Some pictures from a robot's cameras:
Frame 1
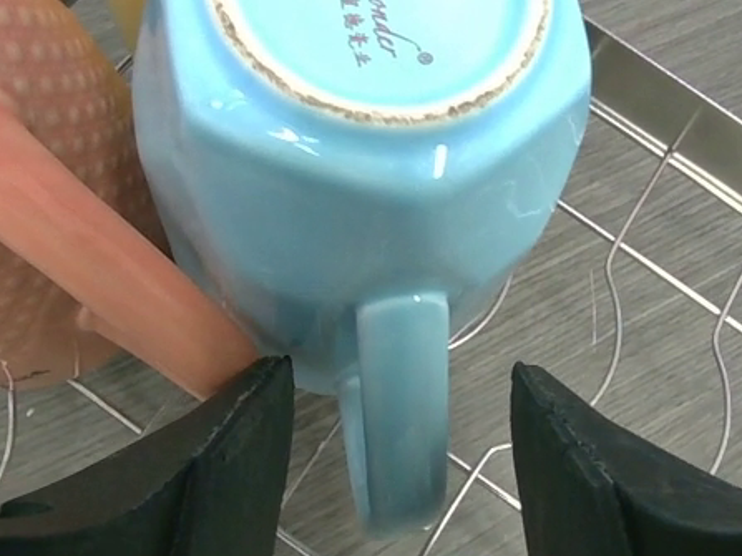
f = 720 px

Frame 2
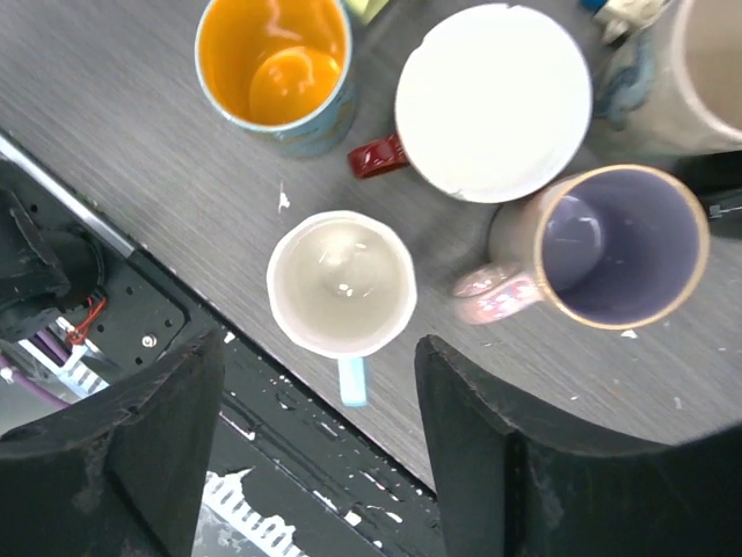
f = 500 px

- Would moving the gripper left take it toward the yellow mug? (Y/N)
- Y
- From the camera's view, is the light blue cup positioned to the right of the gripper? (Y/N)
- N
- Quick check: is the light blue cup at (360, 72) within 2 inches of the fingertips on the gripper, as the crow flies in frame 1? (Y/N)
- N
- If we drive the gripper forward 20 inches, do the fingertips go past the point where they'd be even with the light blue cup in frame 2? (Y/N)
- Y
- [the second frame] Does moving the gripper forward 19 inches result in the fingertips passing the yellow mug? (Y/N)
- Y
